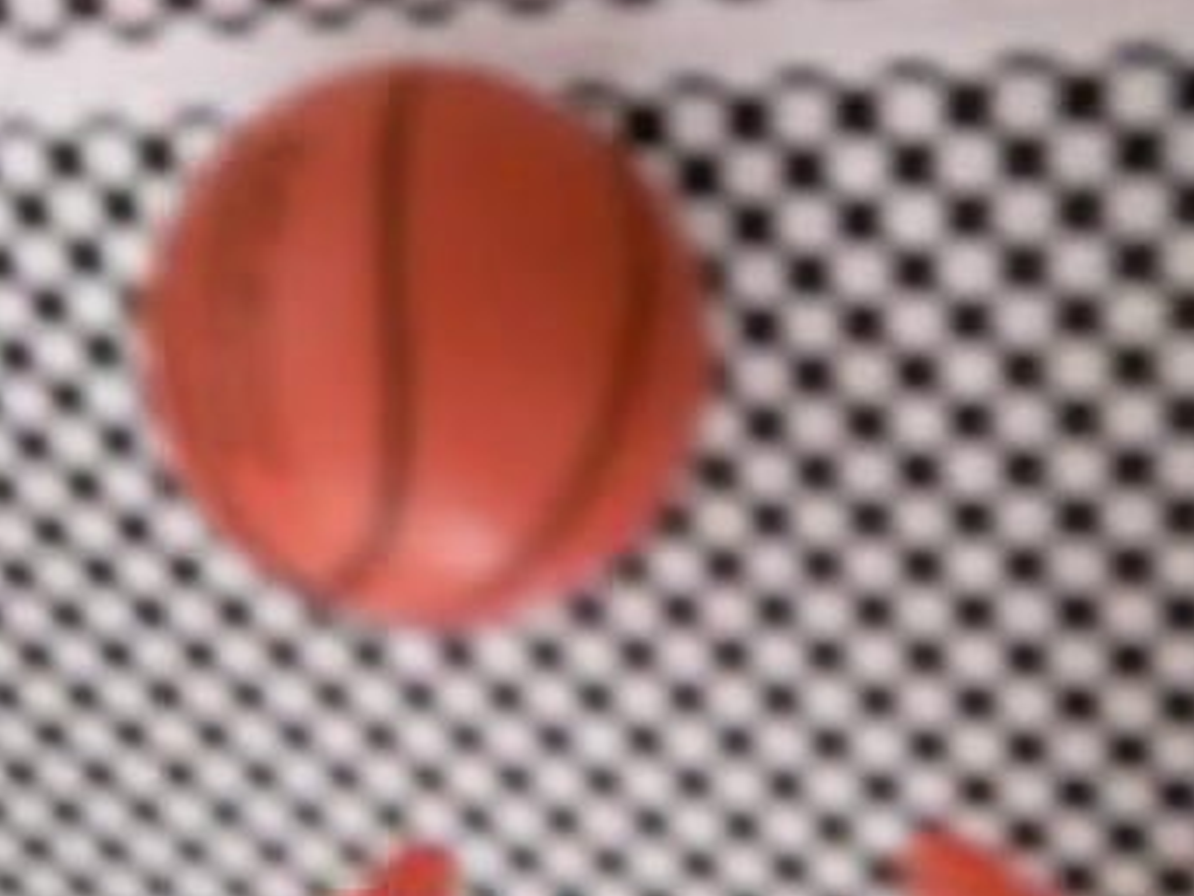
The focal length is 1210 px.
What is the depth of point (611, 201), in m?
0.119
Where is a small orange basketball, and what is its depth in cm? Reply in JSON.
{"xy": [418, 337], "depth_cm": 10.7}
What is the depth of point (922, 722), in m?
0.171
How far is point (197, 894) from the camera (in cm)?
19.2
